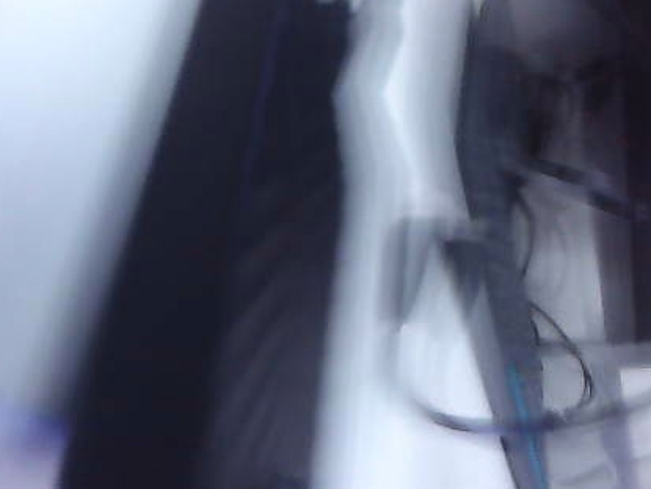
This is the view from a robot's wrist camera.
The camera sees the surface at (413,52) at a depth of 31 centimeters.
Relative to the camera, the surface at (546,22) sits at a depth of 55 centimeters.
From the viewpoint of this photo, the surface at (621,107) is 51 centimeters away.
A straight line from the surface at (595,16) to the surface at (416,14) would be 20 centimeters long.
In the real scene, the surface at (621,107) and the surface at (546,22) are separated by 9 centimeters, point to point.
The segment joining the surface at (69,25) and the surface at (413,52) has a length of 23 centimeters.
